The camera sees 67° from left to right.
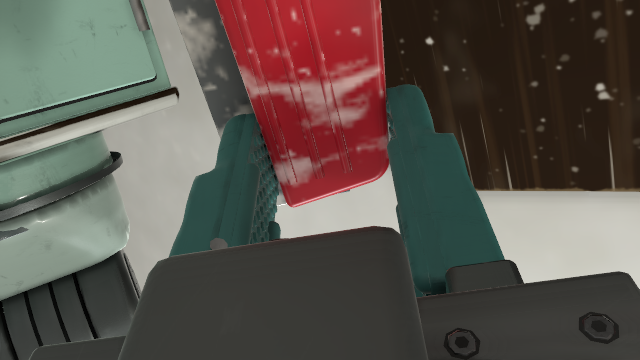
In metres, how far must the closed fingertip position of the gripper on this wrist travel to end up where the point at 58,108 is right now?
0.201

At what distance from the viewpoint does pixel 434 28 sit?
0.648m

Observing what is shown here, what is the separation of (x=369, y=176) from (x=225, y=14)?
64 millimetres

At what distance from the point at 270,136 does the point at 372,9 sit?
4.7 cm

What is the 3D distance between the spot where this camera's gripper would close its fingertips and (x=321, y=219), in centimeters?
82.6

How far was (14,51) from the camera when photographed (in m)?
0.260

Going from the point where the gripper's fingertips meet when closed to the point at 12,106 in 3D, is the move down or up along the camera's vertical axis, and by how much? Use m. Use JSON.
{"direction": "up", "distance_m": 0.025}

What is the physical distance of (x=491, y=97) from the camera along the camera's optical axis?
2.149ft

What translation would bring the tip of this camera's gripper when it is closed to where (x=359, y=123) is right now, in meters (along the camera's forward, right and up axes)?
(-0.012, 0.009, 0.003)

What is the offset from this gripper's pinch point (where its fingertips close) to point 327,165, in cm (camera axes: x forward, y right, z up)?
(-0.5, 0.0, -1.0)

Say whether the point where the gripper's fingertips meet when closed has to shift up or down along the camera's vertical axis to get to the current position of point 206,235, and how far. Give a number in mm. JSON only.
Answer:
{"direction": "down", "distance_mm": 27}

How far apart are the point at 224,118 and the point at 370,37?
0.055 meters

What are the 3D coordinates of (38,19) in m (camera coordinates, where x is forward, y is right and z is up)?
(0.270, -0.157, 0.090)

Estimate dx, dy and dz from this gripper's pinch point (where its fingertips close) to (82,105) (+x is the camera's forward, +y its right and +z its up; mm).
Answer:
(136, -147, 31)

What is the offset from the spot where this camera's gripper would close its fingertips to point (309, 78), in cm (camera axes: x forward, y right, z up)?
(-1.8, -0.6, 1.5)

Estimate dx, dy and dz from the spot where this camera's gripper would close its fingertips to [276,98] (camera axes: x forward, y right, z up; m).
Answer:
(-0.015, -0.016, 0.010)

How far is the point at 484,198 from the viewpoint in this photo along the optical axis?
29.97 inches

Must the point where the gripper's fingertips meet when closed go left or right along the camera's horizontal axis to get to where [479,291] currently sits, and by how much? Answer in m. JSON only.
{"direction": "right", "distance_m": 0.021}

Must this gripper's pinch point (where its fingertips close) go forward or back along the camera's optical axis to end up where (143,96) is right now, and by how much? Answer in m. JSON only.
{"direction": "forward", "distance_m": 0.165}

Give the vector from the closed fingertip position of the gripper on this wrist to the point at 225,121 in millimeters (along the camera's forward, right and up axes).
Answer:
(1, -34, 5)
